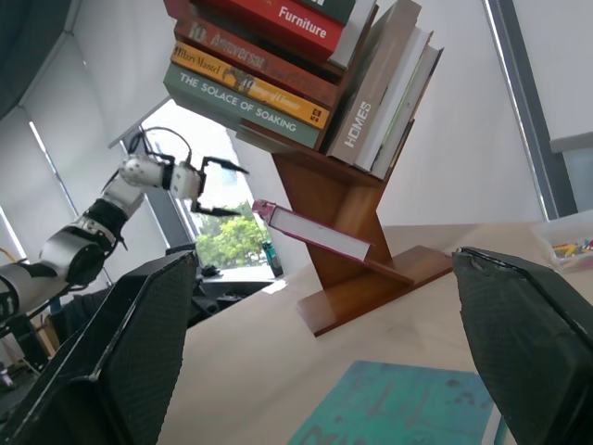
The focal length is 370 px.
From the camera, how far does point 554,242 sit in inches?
18.37

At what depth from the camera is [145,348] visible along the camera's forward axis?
6.9cm

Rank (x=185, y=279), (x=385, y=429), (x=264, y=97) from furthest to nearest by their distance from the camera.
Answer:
(x=264, y=97) > (x=385, y=429) > (x=185, y=279)

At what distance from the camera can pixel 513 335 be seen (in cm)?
7.3

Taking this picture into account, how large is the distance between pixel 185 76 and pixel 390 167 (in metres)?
0.30

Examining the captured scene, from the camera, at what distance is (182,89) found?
0.46 meters

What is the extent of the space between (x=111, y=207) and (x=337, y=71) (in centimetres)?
39.8

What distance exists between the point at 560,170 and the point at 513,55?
0.27 metres

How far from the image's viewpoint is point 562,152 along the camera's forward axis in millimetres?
784

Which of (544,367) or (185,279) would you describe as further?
(185,279)

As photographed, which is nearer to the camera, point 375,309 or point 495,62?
point 375,309

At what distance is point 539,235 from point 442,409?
13.11 inches

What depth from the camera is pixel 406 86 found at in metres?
0.51

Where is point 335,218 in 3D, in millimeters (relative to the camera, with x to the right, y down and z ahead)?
(80, -9, 669)

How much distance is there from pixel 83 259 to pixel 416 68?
1.781 ft

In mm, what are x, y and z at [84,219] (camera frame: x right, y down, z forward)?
(-316, -6, 555)

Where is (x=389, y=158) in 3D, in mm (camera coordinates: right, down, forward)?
(141, -95, 530)

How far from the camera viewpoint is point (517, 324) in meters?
0.07

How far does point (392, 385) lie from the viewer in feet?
1.08

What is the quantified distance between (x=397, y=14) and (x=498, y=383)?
521 millimetres

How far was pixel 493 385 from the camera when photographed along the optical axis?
3.22 inches

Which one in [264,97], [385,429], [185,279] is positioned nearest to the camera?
[185,279]

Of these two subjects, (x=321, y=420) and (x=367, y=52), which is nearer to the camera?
(x=321, y=420)
